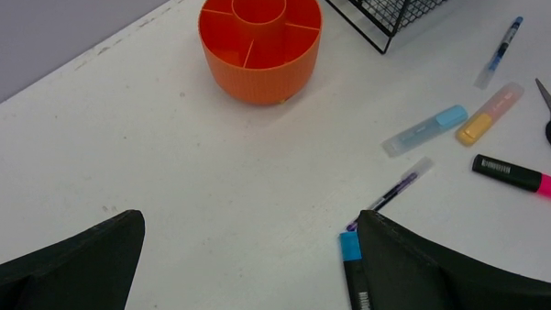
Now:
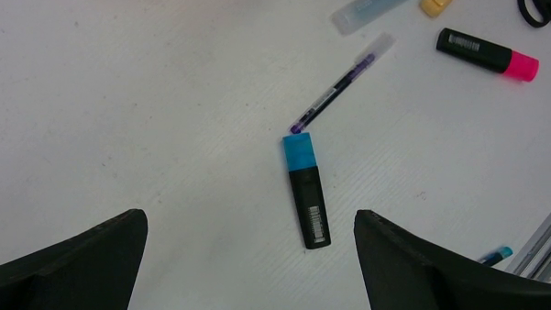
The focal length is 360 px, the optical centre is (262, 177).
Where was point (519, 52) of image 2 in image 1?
[549, 175]
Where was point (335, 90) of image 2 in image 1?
[383, 199]
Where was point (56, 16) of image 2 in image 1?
[186, 140]
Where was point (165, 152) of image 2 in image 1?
[248, 238]
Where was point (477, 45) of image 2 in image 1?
[508, 168]
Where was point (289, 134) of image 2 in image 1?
[345, 231]
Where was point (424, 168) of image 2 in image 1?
hidden
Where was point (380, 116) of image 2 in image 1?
[422, 222]
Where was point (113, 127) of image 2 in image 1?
[213, 216]
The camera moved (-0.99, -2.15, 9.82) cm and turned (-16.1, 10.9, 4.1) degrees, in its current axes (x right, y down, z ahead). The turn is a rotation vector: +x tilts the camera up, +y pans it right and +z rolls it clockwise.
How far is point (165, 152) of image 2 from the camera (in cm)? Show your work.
Match in image 1: (248, 238)
Lens distortion: small
Corrected for the turn = (248, 238) rotated by (16.1, -10.9, -4.1) degrees = (179, 139)
Parallax in x = 179 - 165 = 14 px
Pixels from centre = 179 - 262 = -83 px
Depth = (focal length · move right - pixels from centre · move ahead) / parallax = (360 · (-0.99) - (-83) · 9.82) / 14 = (-356.4 - (-815.06)) / 14 = 458.66 / 14 = 32.8 cm
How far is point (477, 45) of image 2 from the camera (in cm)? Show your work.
Match in image 1: (508, 168)
Lens distortion: small
Corrected for the turn = (508, 168) rotated by (16.1, -10.9, -4.1) degrees = (423, 55)
Parallax in x = 423 - 477 = -54 px
Pixels from centre = 423 - 262 = 161 px
Depth = (focal length · move right - pixels from centre · move ahead) / parallax = (360 · (-0.99) - 161 · 9.82) / (-54) = (-356.4 - 1581.02) / (-54) = -1937.42 / (-54) = 35.9 cm
